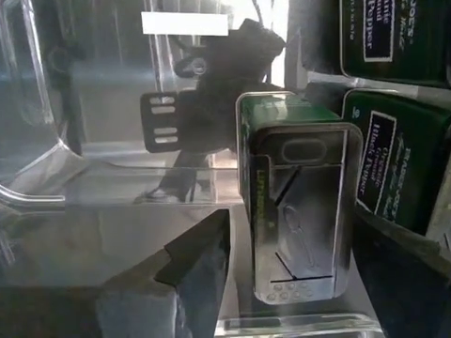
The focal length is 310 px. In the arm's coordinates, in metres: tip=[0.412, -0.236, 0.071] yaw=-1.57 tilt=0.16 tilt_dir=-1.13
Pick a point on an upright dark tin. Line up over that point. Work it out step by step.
Upright dark tin: at (299, 207)
Where the gripper would land: (293, 222)
Offset right in the picture ≈ -0.004 m
Offset up in the picture ≈ 0.014 m
Picture right, in the arm's axes = (cos(yaw), sin(yaw)) = (cos(-1.57), sin(-1.57)) = (0.001, -1.000)
Picture up, in the arm's axes = (-sin(yaw), cos(yaw)) = (1.000, 0.001)
Move = offset right · picture right + offset up · picture up = -0.004 · (0.001, -1.000) + 0.014 · (1.000, 0.001) = (0.014, 0.004) m
Target = tip + move = (0.412, -0.236) + (0.014, 0.004) = (0.426, -0.232) m
Distance to move = √(0.014² + 0.004²) = 0.015 m
Already lined up (within 0.02 m)? 0.015 < 0.02, so yes
